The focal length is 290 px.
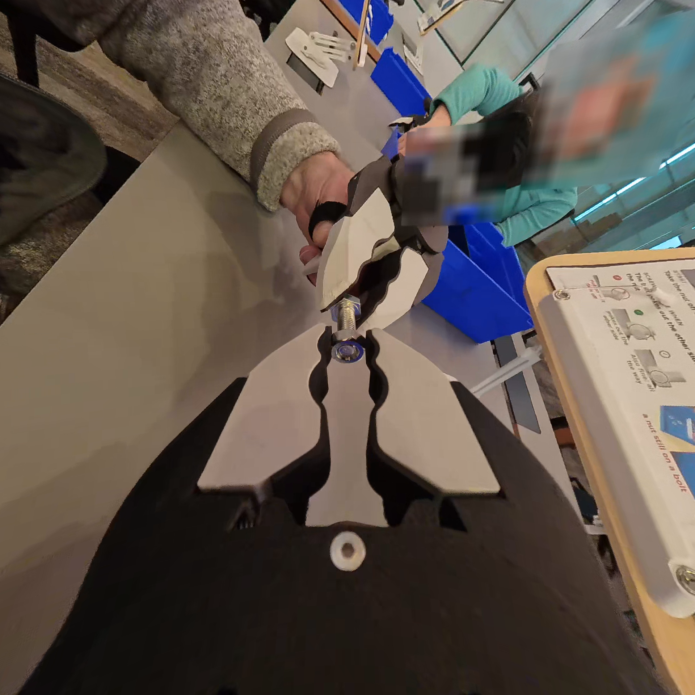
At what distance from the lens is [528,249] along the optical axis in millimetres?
4437

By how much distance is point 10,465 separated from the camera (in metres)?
0.141

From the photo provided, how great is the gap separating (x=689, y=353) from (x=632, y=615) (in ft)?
9.911

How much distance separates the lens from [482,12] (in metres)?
3.474

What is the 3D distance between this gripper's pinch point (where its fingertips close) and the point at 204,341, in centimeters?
13.6

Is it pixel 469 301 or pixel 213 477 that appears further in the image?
pixel 469 301

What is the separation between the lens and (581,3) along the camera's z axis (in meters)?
3.412

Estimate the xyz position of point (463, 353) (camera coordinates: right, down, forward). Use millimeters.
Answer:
(193, 11, 484)

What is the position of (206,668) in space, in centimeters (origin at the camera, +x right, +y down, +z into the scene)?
(-1.9, 4.2, 3.9)

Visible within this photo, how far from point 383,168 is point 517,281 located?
1.480 feet

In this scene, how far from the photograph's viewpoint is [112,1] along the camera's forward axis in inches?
9.08

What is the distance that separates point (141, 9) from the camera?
0.775 feet

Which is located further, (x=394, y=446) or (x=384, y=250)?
(x=384, y=250)

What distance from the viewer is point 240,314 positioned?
25.3 centimetres

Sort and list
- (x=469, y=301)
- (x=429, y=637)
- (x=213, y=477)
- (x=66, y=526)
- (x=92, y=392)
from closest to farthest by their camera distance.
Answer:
(x=429, y=637)
(x=213, y=477)
(x=66, y=526)
(x=92, y=392)
(x=469, y=301)

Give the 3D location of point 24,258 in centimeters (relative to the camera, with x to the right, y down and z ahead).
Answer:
(-26.5, -7.3, 24.0)

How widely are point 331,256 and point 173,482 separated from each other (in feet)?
0.416

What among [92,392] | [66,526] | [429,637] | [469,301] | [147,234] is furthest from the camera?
[469,301]

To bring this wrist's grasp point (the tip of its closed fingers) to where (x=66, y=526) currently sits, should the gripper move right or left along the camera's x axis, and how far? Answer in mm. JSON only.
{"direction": "left", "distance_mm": 139}

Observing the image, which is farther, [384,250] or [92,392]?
[384,250]

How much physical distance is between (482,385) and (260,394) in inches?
12.28

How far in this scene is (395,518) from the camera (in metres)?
0.256

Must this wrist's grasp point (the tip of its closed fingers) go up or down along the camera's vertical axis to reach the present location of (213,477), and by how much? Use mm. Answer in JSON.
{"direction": "down", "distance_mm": 37}

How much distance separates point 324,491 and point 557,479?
1.600ft

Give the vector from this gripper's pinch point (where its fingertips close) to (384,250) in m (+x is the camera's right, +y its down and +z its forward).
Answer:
(0.027, -0.066, 0.075)

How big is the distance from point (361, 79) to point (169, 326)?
1.452 m

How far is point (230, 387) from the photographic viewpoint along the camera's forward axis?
0.299 feet
